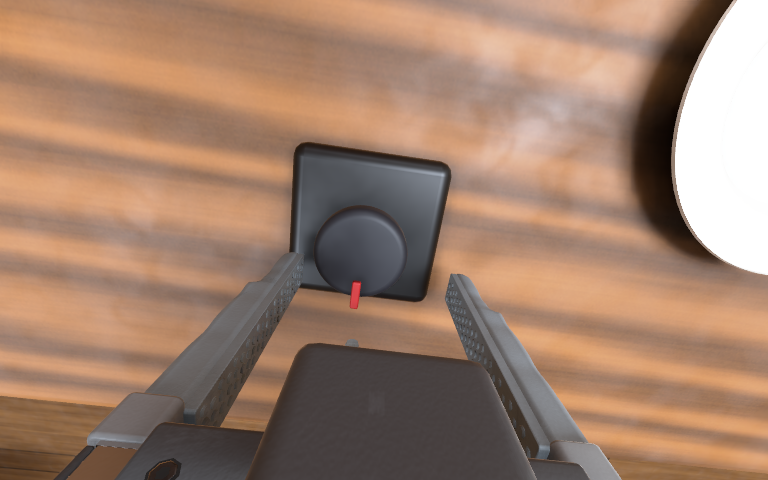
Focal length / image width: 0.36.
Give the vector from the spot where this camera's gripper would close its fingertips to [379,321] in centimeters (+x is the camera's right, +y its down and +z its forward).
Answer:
(0.1, 3.5, 3.5)

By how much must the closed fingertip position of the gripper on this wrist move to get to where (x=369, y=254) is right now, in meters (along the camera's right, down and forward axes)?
(-0.002, -0.014, -0.032)

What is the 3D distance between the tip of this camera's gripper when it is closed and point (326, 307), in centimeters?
5.2

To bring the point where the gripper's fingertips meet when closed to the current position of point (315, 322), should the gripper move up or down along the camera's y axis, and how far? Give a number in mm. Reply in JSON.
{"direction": "down", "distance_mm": 35}

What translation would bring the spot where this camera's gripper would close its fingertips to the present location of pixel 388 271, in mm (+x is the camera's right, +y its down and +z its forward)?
(6, -6, -29)

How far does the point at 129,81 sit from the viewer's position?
15.6 cm

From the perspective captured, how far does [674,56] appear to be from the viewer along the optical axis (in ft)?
0.50

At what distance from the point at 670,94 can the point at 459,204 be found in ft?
0.40

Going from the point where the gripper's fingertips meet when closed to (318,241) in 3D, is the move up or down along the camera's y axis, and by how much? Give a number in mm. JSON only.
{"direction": "up", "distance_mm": 20}

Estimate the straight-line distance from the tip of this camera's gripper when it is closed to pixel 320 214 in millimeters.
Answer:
48

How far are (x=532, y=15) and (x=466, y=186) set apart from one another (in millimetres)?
88

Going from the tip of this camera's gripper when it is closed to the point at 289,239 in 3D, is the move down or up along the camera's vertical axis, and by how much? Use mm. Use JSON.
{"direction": "up", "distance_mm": 21}

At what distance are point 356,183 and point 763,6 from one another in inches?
7.80

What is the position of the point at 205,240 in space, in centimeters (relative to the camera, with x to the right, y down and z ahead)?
(-11.0, 0.0, 18.4)

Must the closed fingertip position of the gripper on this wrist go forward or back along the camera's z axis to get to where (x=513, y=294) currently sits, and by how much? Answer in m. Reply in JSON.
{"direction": "forward", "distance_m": 0.029}

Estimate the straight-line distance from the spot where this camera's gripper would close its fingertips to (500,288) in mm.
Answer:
86

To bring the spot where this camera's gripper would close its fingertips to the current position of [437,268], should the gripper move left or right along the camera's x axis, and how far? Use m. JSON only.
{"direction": "right", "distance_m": 0.038}

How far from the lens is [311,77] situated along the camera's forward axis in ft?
0.51

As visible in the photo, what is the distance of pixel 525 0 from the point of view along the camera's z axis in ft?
0.48

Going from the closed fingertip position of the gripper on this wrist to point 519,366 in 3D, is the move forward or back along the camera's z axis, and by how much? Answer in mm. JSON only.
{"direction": "back", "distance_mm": 69}
